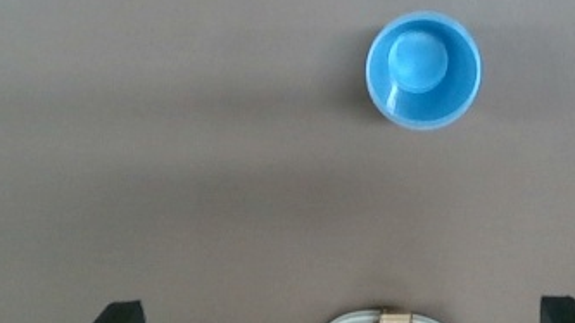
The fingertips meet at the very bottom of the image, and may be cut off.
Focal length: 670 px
Prompt: Would the gripper still be short of the blue cup located at (423, 68) after advancing 87 centimetres in the direction it points?
Response: no

Prompt: How far above or below the gripper's pointing line is the blue cup located at (423, 68) in the wrist camera image?
Response: up: 1.0 centimetres

